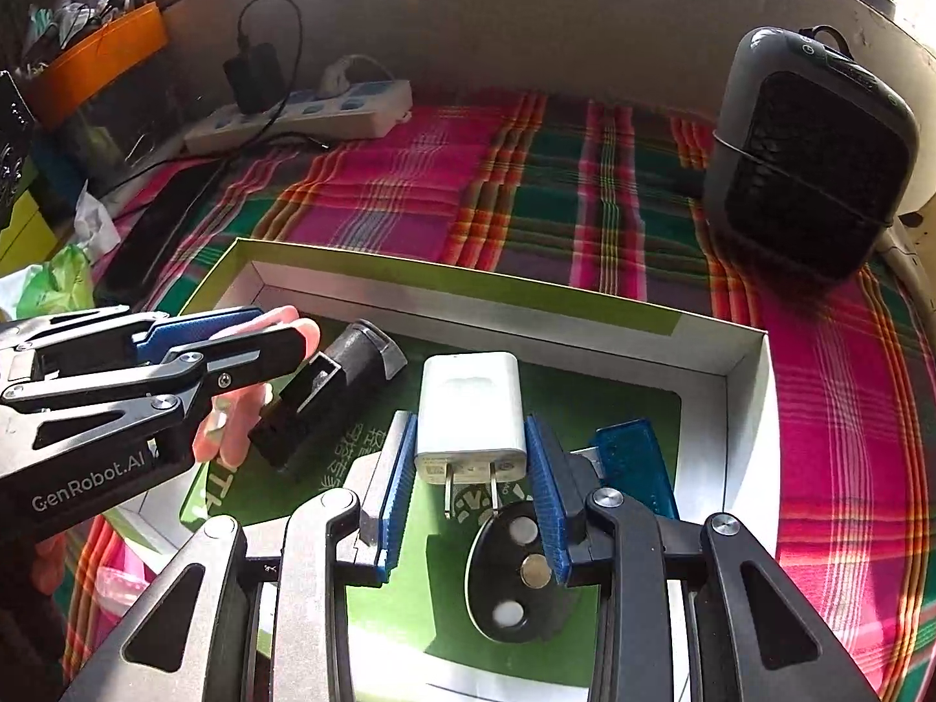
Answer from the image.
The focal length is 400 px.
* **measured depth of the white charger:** 0.117 meters
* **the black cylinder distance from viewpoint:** 0.138 meters
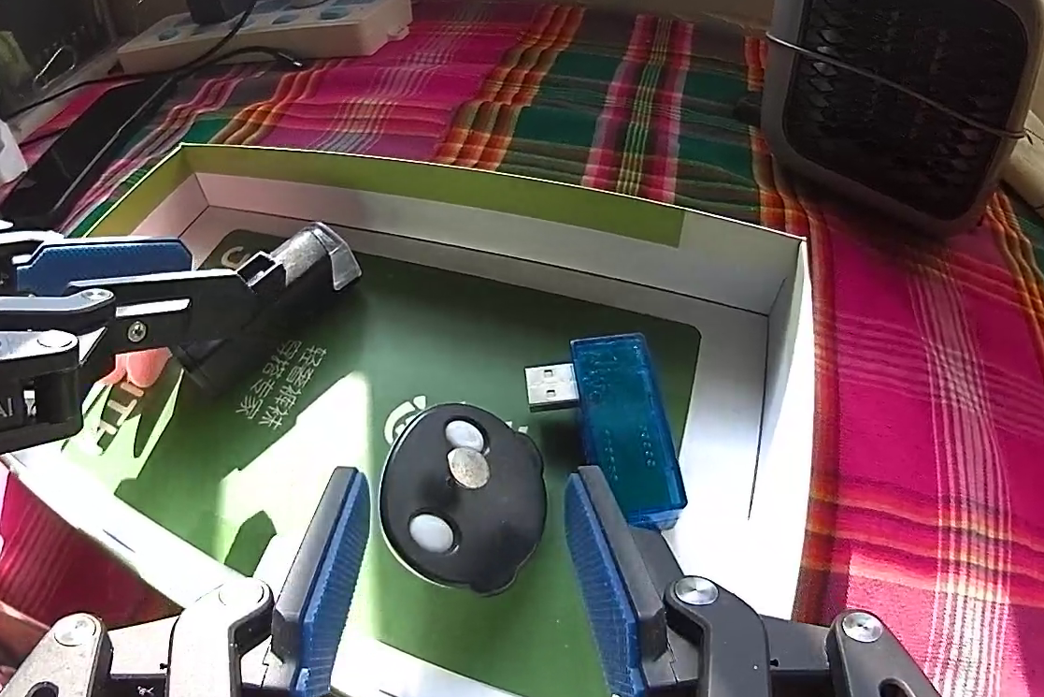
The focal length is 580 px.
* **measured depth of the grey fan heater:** 0.146 meters
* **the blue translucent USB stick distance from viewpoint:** 0.135 meters
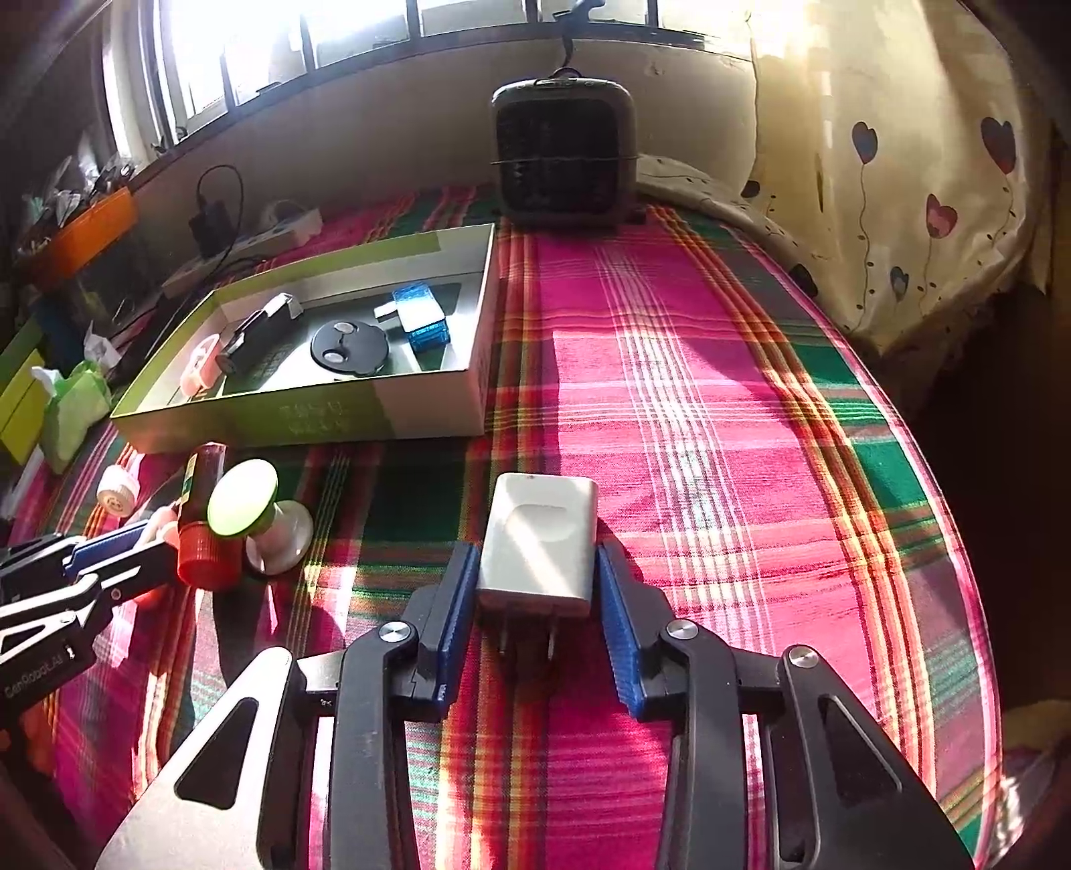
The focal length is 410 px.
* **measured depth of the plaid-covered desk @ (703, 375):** 0.181 meters
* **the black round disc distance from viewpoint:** 0.186 meters
